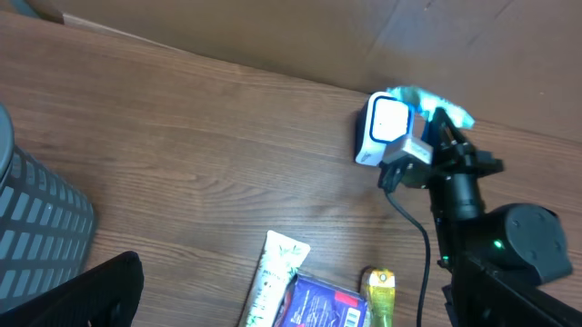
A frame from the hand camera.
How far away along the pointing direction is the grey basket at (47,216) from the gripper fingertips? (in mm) 202 mm
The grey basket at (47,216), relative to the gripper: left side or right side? Left
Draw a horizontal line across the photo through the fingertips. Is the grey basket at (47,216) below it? No
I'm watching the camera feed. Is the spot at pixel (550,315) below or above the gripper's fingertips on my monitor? Below
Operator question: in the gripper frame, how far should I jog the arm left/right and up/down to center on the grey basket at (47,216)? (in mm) Left: 280 mm, then down: 130 mm
